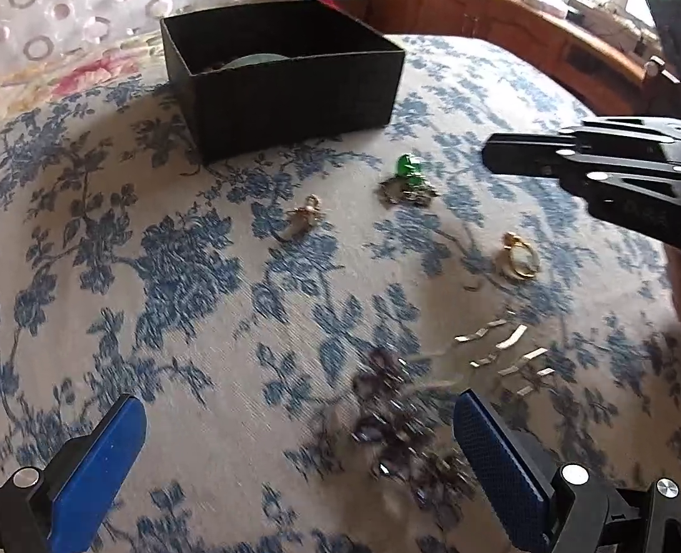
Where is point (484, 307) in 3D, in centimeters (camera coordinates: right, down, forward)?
(6.7, 1.4, 17.0)

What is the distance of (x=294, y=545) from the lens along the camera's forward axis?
104 mm

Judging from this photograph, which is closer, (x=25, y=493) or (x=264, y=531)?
(x=25, y=493)

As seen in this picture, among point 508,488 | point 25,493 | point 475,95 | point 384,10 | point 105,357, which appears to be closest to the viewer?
point 25,493

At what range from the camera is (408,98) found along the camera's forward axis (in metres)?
0.275

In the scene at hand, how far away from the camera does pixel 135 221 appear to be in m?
0.172

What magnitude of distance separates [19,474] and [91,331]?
0.303 ft

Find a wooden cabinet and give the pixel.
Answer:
[489,7]

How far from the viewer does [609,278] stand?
0.196m

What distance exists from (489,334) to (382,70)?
15.7 cm

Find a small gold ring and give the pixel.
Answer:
(305, 219)

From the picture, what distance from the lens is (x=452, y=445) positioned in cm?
13.1

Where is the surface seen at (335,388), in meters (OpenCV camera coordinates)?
(-0.002, 0.042, 0.139)

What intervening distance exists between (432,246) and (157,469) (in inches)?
6.14

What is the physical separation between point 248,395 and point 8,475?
10.9 cm

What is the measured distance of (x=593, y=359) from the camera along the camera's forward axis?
0.162 m

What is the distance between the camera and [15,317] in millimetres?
131

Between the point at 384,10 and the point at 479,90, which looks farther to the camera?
the point at 384,10

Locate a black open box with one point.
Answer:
(283, 75)

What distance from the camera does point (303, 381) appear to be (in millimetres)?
139
